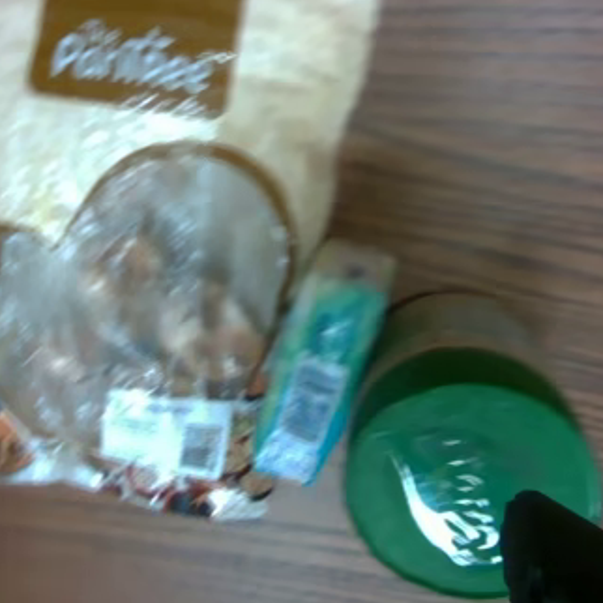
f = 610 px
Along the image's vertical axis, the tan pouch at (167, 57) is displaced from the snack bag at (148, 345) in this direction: up.
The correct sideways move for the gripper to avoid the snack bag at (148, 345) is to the right.
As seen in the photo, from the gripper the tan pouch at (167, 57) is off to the left.
